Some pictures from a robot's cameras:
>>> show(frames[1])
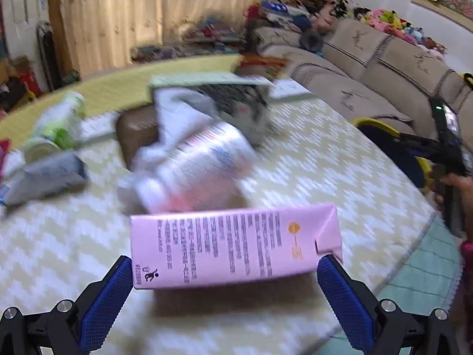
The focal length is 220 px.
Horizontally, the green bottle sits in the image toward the left.
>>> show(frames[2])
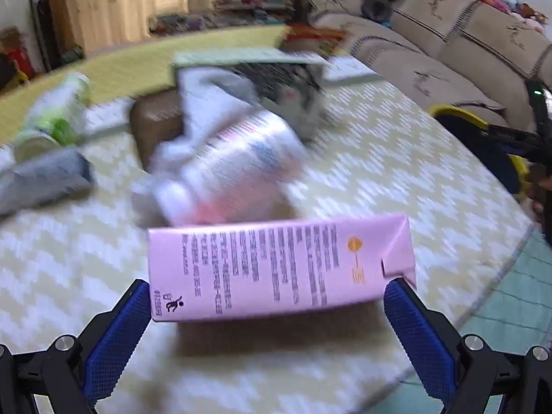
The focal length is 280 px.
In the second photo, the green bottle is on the left.
